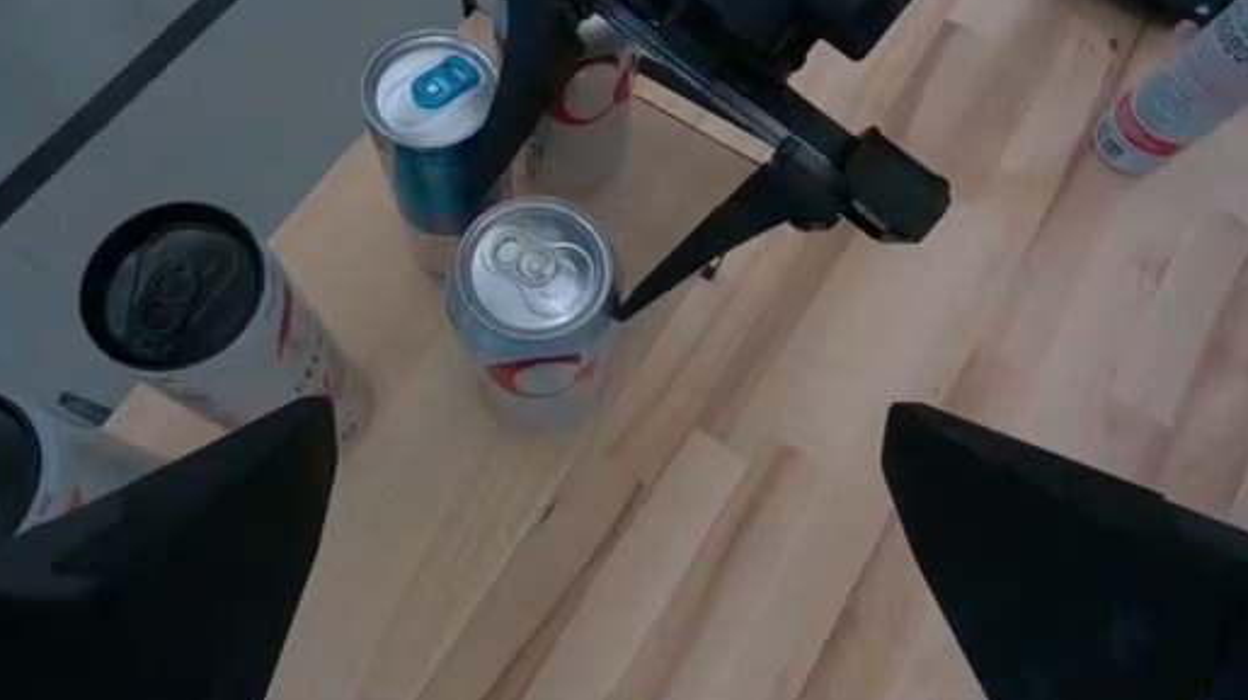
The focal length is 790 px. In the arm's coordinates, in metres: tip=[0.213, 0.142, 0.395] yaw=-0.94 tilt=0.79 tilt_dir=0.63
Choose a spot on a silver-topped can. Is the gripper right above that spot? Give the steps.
Silver-topped can: pixel (536, 301)
Spot straight below the gripper: (582, 623)
Offset right in the picture ≈ -0.019 m
Offset up in the picture ≈ 0.086 m
Picture right, in the arm's axes = (cos(yaw), sin(yaw)) = (cos(-0.94), sin(-0.94)) = (0.590, -0.808)
Picture up, in the arm's axes = (-sin(yaw), cos(yaw)) = (0.808, 0.590)
Move = offset right × picture right + offset up × picture up = -0.019 × (0.590, -0.808) + 0.086 × (0.808, 0.590) = (0.058, 0.066) m
Target = tip + move = (0.213, 0.142) + (0.058, 0.066) = (0.271, 0.208) m
Length of the move = √(0.058² + 0.066²) = 0.088 m
Lined up (within 0.02 m)? 0.088 ≥ 0.02, so no
